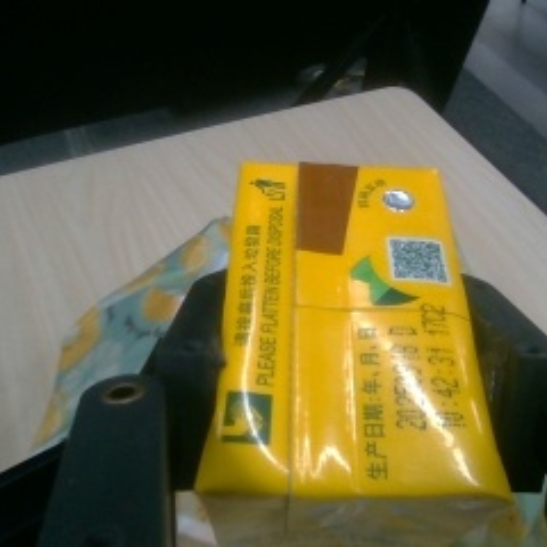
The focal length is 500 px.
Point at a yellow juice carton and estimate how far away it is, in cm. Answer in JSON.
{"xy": [349, 461], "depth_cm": 6.8}
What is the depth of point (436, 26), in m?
1.168
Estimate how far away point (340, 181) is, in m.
0.100
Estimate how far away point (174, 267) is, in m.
0.321
